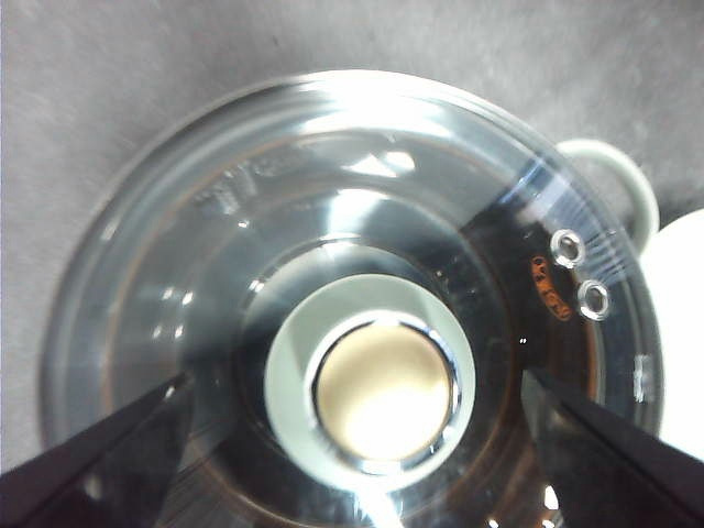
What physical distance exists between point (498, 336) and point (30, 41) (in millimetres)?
367

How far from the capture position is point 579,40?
0.381m

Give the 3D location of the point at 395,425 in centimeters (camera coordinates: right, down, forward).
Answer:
(0.8, 4.6, 14.1)

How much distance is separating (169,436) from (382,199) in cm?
19.9

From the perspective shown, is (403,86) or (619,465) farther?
(403,86)

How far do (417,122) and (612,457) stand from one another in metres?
0.162

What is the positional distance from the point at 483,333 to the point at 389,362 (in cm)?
17.4

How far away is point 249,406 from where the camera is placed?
0.292m

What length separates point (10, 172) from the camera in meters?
0.329

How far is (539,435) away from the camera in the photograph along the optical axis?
116 mm

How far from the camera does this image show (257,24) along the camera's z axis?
0.357 m

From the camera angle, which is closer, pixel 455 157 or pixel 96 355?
pixel 96 355

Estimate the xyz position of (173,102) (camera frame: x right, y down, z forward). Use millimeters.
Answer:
(-132, -110, 343)

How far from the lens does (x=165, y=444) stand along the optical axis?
107mm

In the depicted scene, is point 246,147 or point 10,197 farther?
point 10,197

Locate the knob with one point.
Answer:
(372,381)

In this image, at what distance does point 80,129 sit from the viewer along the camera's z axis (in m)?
0.336

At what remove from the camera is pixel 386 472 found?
142 mm
